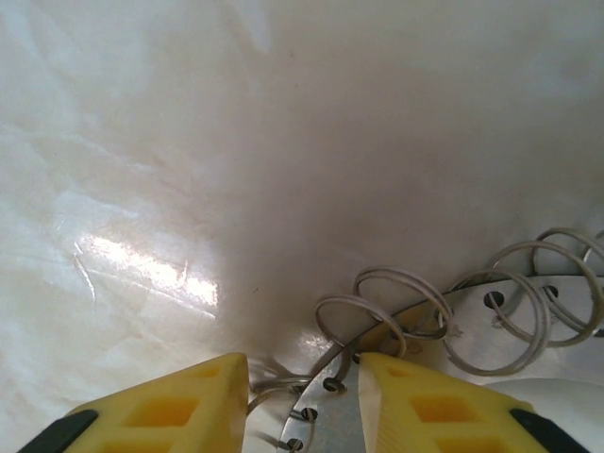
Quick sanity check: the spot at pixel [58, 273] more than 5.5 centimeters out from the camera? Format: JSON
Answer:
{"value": true}
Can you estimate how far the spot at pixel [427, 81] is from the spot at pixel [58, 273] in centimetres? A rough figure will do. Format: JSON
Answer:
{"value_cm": 10}
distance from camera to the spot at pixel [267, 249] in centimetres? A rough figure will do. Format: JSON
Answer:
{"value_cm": 9}
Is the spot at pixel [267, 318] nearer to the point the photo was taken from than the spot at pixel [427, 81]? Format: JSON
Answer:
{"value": false}
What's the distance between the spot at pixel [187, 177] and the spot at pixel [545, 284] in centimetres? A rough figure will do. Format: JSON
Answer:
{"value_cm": 9}
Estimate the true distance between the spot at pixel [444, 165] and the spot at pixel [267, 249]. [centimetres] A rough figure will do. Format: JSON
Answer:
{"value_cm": 4}
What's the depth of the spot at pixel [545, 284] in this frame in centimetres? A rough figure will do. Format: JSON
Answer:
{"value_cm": 8}
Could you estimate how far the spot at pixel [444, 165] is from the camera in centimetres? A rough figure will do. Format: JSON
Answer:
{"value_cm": 8}
